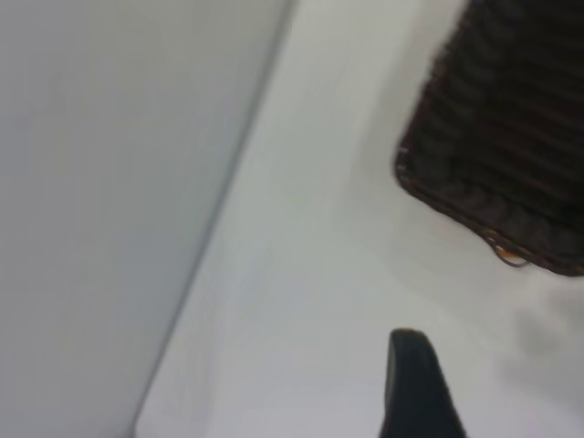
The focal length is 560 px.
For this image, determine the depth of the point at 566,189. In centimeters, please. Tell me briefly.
Maybe 49.9 cm.
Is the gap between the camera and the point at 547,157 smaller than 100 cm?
Yes
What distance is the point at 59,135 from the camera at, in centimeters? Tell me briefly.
Close to 57.8 cm.
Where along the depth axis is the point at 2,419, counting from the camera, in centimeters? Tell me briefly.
Somewhere near 70.0 cm.
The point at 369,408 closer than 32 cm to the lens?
No
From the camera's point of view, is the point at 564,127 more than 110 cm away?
No
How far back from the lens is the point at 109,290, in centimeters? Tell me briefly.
Somewhere near 73.5 cm.
